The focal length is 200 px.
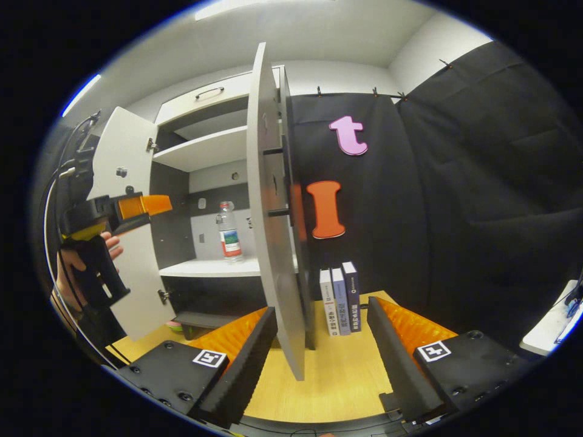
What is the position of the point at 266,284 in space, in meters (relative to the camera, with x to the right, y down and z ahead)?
(-0.034, 0.098, 0.240)

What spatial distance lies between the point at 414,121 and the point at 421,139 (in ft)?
0.525

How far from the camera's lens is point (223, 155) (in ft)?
2.378

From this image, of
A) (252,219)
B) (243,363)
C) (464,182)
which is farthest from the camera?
(464,182)

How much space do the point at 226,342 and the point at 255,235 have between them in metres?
0.164

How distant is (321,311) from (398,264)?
0.493 meters

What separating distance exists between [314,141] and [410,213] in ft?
2.239

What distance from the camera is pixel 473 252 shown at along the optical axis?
1.943 feet

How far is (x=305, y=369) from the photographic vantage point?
0.397 m

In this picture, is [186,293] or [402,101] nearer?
[186,293]

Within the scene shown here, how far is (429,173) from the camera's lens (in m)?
0.826

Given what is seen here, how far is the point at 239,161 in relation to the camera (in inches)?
32.42

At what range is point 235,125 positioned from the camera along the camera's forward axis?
2.462 ft

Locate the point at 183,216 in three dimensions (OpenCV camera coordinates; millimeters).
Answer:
(-502, -11, 799)

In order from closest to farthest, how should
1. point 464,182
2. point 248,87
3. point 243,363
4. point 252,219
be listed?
point 243,363 < point 252,219 < point 248,87 < point 464,182

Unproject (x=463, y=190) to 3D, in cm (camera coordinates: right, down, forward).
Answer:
(81.3, -16.1, 64.4)

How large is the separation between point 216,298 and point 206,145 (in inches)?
29.49

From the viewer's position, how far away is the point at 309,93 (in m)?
1.069

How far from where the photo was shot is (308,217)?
0.948m

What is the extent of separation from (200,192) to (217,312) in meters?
0.612

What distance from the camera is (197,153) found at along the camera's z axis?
64.6cm

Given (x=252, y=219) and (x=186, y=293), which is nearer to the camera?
(x=252, y=219)
